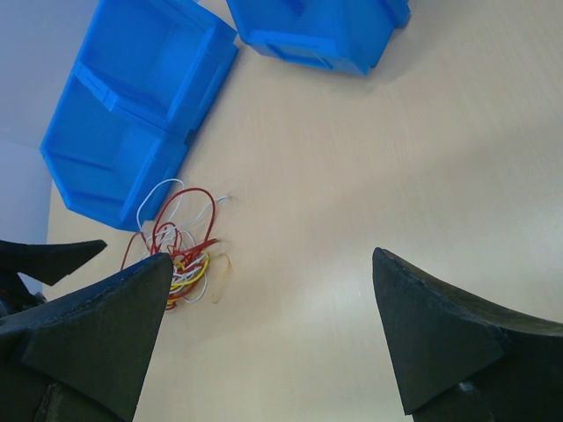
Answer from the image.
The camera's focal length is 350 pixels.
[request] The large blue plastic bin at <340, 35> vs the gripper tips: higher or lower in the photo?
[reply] higher
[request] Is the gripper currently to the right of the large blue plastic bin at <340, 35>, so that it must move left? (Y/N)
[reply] N
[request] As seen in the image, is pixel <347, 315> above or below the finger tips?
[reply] below
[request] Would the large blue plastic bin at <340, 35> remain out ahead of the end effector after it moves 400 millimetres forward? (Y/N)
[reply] N
